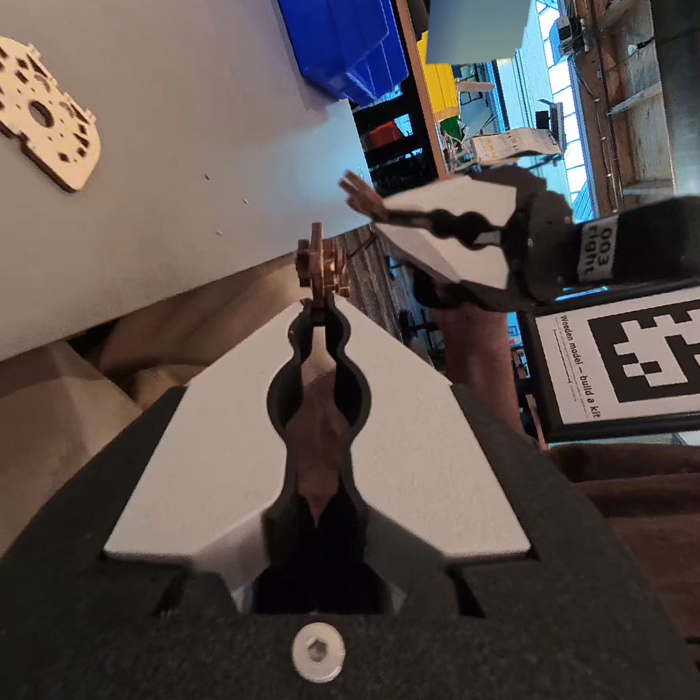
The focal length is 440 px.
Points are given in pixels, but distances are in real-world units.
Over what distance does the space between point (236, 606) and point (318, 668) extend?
13 mm

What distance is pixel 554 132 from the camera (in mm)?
2584

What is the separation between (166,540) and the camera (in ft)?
0.209

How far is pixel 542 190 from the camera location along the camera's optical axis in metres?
0.295

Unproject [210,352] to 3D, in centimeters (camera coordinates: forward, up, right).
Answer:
(23.6, -0.1, -7.8)

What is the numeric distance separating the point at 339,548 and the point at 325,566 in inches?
0.44

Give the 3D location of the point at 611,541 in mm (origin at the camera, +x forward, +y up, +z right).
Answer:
(69, -29, 39)

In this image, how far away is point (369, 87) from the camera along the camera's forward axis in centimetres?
61.7

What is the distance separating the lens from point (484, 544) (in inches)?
2.63

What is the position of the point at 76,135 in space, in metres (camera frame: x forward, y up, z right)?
(0.161, 0.082, -0.106)

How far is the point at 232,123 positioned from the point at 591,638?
0.328 m

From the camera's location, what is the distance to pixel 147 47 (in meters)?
0.223

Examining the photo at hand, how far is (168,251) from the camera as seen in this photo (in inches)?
7.95

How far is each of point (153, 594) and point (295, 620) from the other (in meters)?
0.020

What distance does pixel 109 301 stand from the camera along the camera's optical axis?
0.163 metres

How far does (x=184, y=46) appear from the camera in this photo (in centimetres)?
25.8
